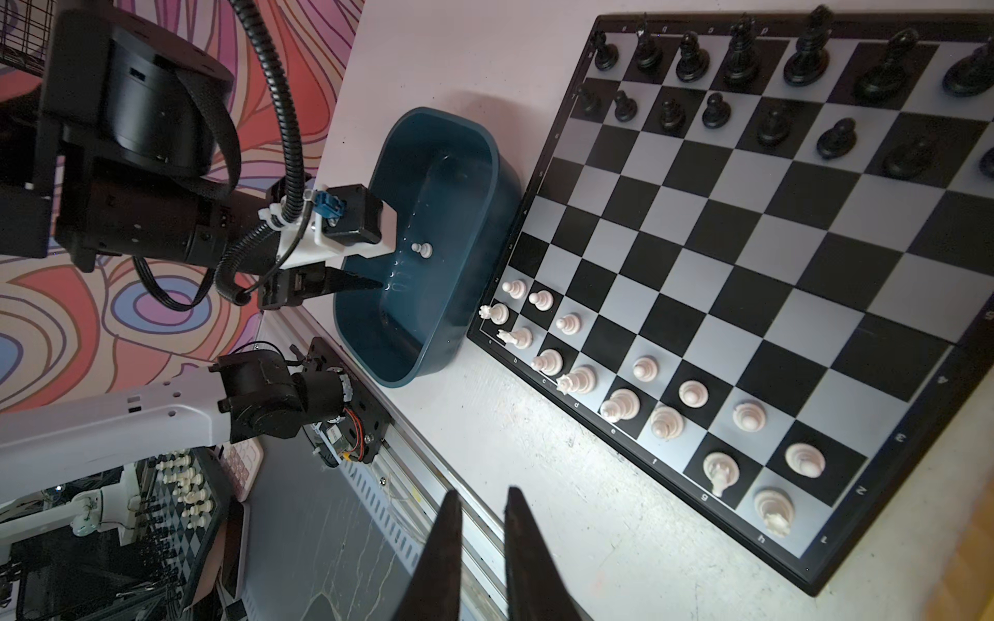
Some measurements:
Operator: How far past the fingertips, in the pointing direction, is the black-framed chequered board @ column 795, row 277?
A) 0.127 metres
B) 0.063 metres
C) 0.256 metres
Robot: A)
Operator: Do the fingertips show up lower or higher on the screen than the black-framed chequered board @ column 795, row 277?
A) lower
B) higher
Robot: A)
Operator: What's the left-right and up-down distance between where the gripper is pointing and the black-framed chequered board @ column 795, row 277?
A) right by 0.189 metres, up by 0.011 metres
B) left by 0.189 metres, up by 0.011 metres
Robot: A)
